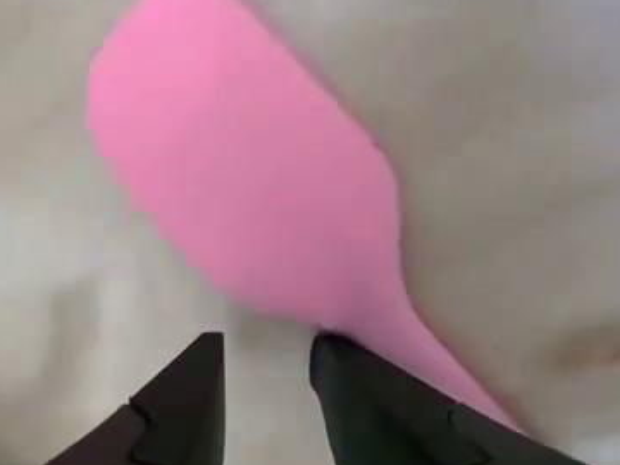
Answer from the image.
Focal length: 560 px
Operator: What's the depth of the point at x=496, y=100 in this frame in centimetres? Roughly is fine.
Robot: 8 centimetres
Operator: Compute the depth of the point at x=607, y=4 in camera coordinates. Give it in centimetres. Roughly is fine.
Robot: 8 centimetres
Operator: Quick one: the point at x=16, y=427 or the point at x=565, y=31, which is farther out from the camera?
Robot: the point at x=16, y=427
Operator: Range to the point at x=612, y=409 in centimetres? Roughly is fine.
Robot: 9 centimetres
Operator: Range to the point at x=279, y=329 in centimetres? Roughly is fine.
Robot: 10 centimetres
Operator: Need depth of the point at x=510, y=390 from the camera. Give it in centimetres. Roughly is fine.
Robot: 9 centimetres
Operator: The point at x=612, y=409 from the point at x=16, y=427, distance in centimetres? Roughly is fine.
Robot: 11 centimetres
